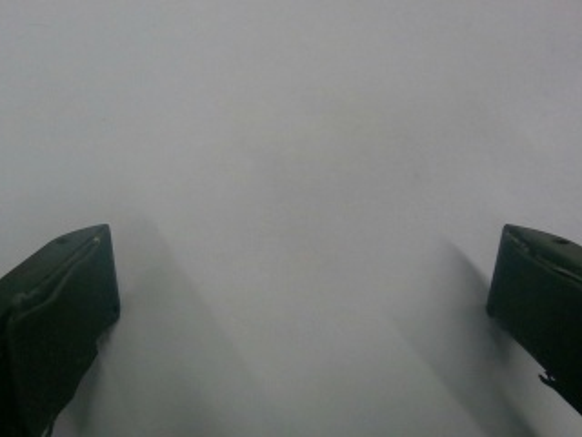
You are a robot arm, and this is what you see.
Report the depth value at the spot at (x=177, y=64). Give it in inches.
5.4 in
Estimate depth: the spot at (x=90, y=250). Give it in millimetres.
75 mm
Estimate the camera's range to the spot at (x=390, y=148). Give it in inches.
4.9 in
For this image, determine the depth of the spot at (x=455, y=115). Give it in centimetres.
13.1 cm
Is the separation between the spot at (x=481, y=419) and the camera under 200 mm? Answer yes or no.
yes
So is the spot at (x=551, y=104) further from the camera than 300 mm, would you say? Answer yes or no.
no
